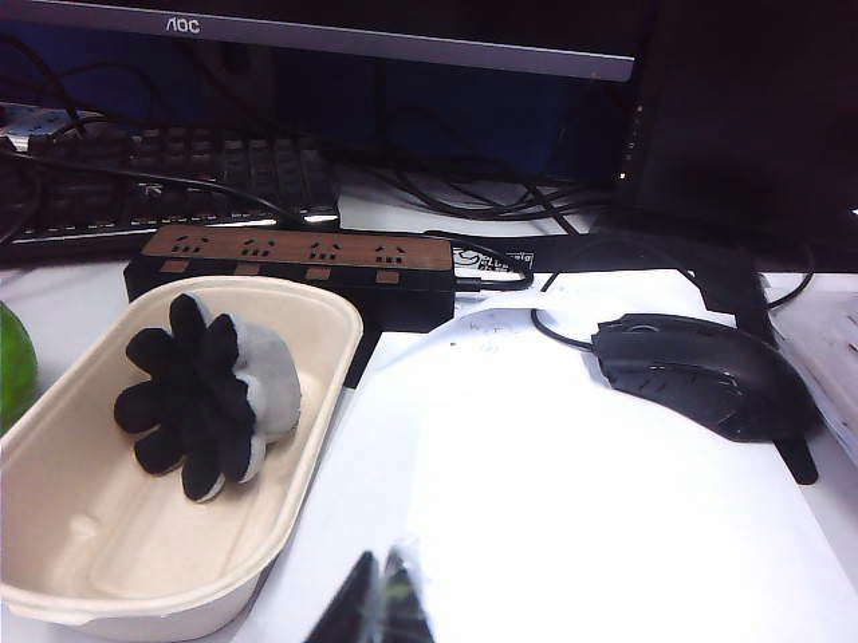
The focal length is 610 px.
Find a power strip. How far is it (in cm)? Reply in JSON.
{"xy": [397, 277], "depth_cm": 37.0}
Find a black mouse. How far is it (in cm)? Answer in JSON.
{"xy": [711, 371], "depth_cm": 32.2}
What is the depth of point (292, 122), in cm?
56.4
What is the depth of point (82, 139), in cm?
47.0
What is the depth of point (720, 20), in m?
0.384
